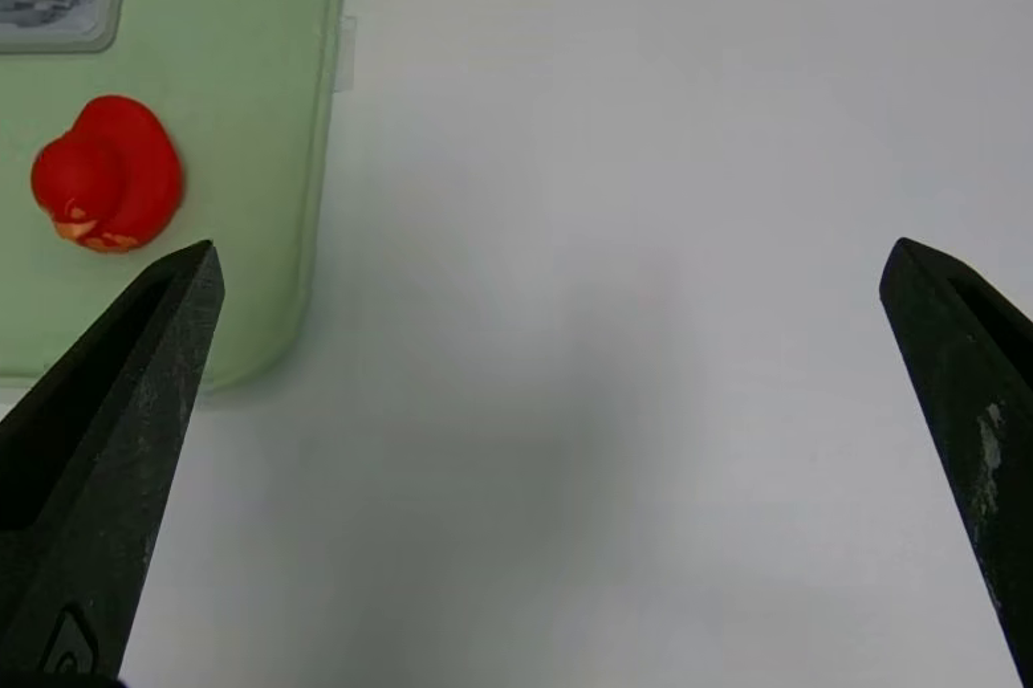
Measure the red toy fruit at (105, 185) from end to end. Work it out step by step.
Actual size ≈ 4.7 cm
Edges: (58, 233), (163, 128)
Size in pixels = √((163 − 58)² + (233 − 128)²) = 148 px
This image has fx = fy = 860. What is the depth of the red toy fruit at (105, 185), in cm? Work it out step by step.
Distance from the camera = focal length × actual size / size in pixels = 860 × 4.7 / 148 = 27.3 cm
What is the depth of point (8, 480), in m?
0.079
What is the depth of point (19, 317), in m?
0.285
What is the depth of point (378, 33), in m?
0.300
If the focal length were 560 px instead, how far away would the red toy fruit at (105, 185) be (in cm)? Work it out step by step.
Distance from the camera = focal length × actual size / size in pixels = 560 × 4.7 / 148 = 17.8 cm
